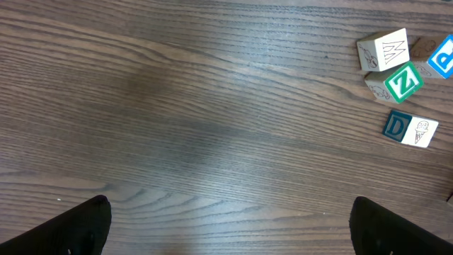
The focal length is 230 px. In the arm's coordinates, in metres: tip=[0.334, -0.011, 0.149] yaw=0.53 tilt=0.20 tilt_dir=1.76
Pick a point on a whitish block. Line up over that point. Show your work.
Whitish block: pixel (383, 48)
Going straight down, the gripper lands at: (216, 120)
Gap right in the image ≈ 0.151 m
Gap up in the image ≈ 0.074 m
Image right, in the arm's axes = (cos(yaw), sin(yaw)) = (cos(0.53), sin(0.53)) = (0.863, 0.506)
Image up, in the arm's axes = (-sin(yaw), cos(yaw)) = (-0.506, 0.863)
Move = gap right * image right + gap up * image up = 0.151 * (0.863, 0.506) + 0.074 * (-0.506, 0.863) = (0.093, 0.140) m
Goal = tip + move = (0.334, -0.011) + (0.093, 0.140) = (0.427, 0.129) m
Distance to move = sqrt(0.093^2 + 0.140^2) = 0.168 m
Lined up to begin with (within 0.02 m)? 0.168 >= 0.02, so no
